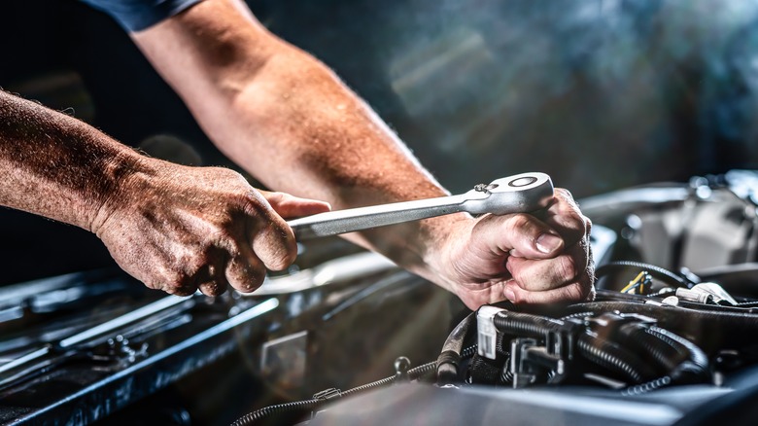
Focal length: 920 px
The distance of the ratchet wrench at pixel (x=431, y=207) from the wrench handle at pixel (x=373, y=216) is about four centimetres.
